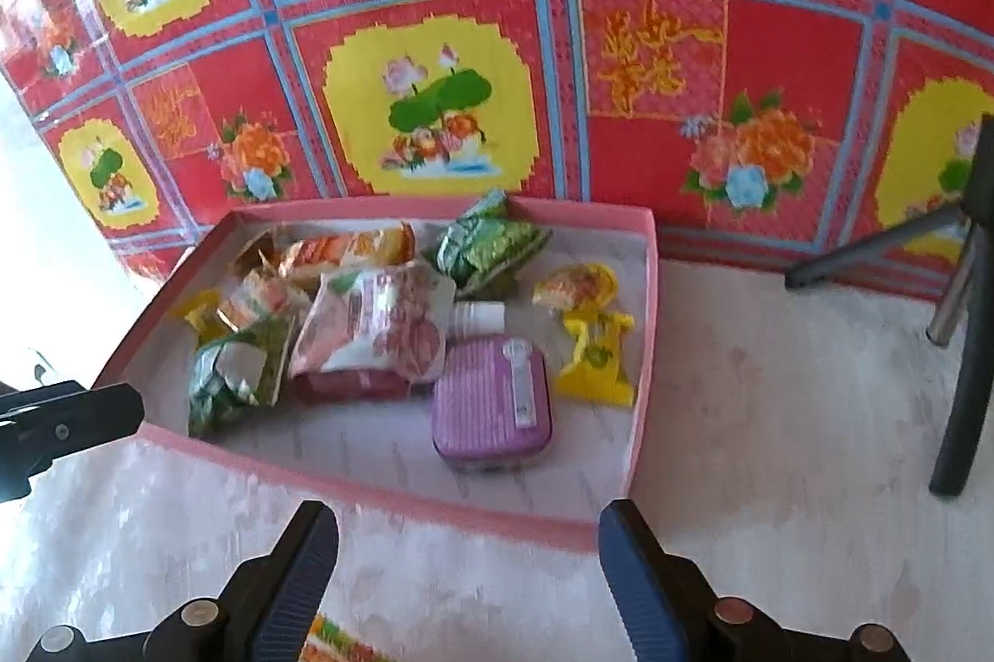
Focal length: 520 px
Question: how far away is the purple pack at (491, 396) from the camera in this shot
Answer: From where the picture was taken, the purple pack at (491, 396) is about 206 millimeters away.

Question: Work out how far the yellow candy at (594, 377) is from the camera's viewpoint.
Answer: Relative to the camera, the yellow candy at (594, 377) sits at a depth of 208 millimeters.

Question: 100 millimeters: is the purple pack at (491, 396) wider than that?
Answer: no

